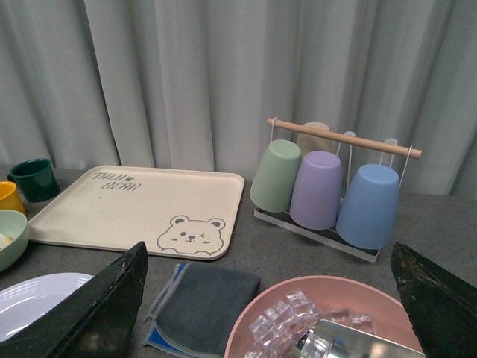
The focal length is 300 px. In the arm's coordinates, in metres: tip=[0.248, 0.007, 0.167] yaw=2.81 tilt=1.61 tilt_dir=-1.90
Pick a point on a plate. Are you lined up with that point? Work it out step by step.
Plate: pixel (25, 301)
Where the gripper would land, going straight down: below the image
Offset right in the image ≈ -0.300 m
Offset up in the image ≈ 0.192 m
Image right, in the arm's axes = (cos(yaw), sin(yaw)) = (cos(2.81), sin(2.81)) = (-0.946, 0.326)
Image up, in the arm's axes = (-sin(yaw), cos(yaw)) = (-0.326, -0.946)
Move = offset right × image right + offset up × image up = -0.300 × (-0.946, 0.326) + 0.192 × (-0.326, -0.946) = (0.221, -0.279) m
Target = tip + move = (0.248, 0.007) + (0.221, -0.279) = (0.469, -0.272) m
Length of the move = √(0.221² + (-0.279)²) = 0.356 m
Lined up (within 0.02 m)? 0.356 ≥ 0.02, so no
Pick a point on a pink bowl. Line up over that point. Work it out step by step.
Pink bowl: pixel (330, 292)
Where the gripper would land, going straight down: below the image
Offset right in the image ≈ 0.086 m
Offset up in the image ≈ 0.155 m
Image right, in the arm's axes = (cos(yaw), sin(yaw)) = (cos(2.81), sin(2.81)) = (-0.946, 0.326)
Image up, in the arm's axes = (-sin(yaw), cos(yaw)) = (-0.326, -0.946)
Move = offset right × image right + offset up × image up = 0.086 × (-0.946, 0.326) + 0.155 × (-0.326, -0.946) = (-0.132, -0.119) m
Target = tip + move = (0.248, 0.007) + (-0.132, -0.119) = (0.116, -0.112) m
Length of the move = √((-0.132)² + (-0.119)²) = 0.178 m
Already lined up (within 0.02 m)? 0.178 ≥ 0.02, so no
